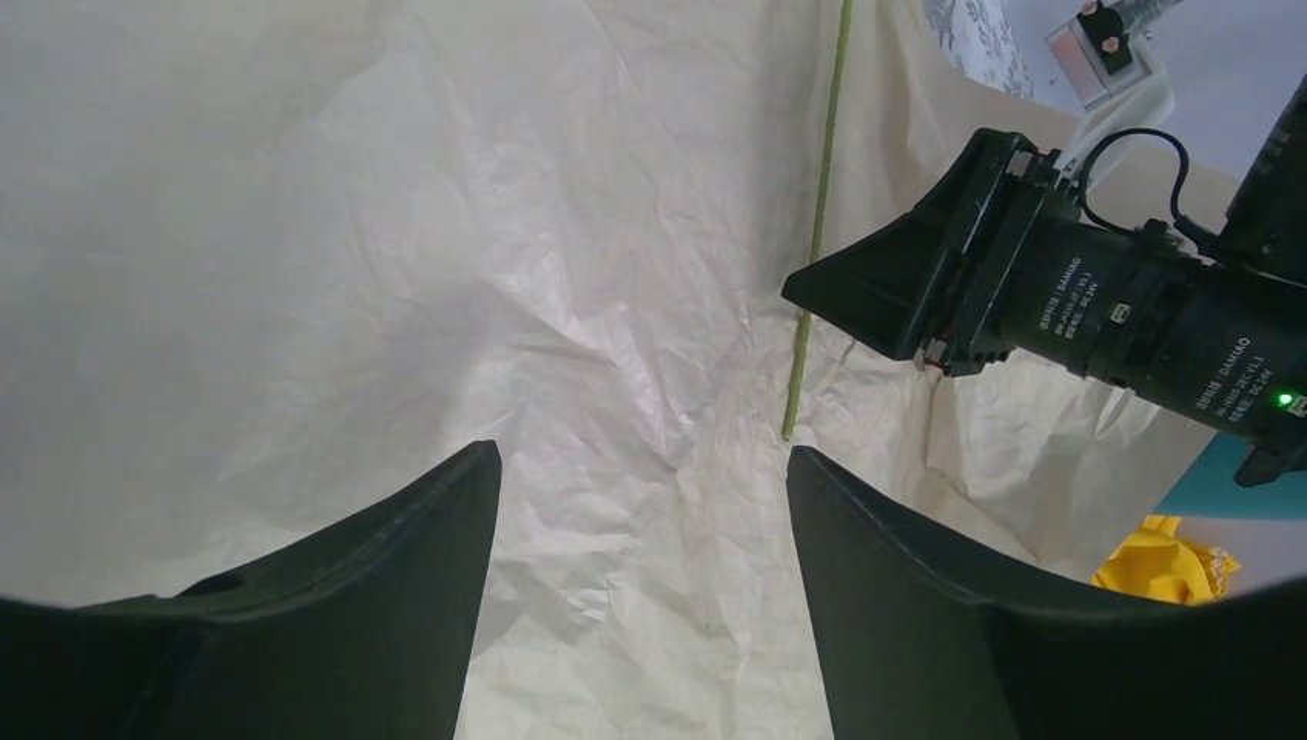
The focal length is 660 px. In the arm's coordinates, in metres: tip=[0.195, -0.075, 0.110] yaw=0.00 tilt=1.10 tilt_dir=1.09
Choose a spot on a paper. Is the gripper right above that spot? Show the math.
Paper: pixel (406, 227)
Where the gripper would land: (444, 440)
Offset right in the image ≈ -0.015 m
Offset up in the image ≈ 0.070 m
Image right, in the arm's axes = (cos(yaw), sin(yaw)) = (cos(0.00), sin(0.00)) = (1.000, 0.000)
Image up, in the arm's axes = (-sin(yaw), cos(yaw)) = (0.000, 1.000)
Move = offset right × image right + offset up × image up = -0.015 × (1.000, 0.000) + 0.070 × (0.000, 1.000) = (-0.015, 0.070) m
Target = tip + move = (0.195, -0.075) + (-0.015, 0.070) = (0.180, -0.005) m
Distance to move = √((-0.015)² + 0.070²) = 0.072 m
Lined up (within 0.02 m)? 0.072 ≥ 0.02, so no
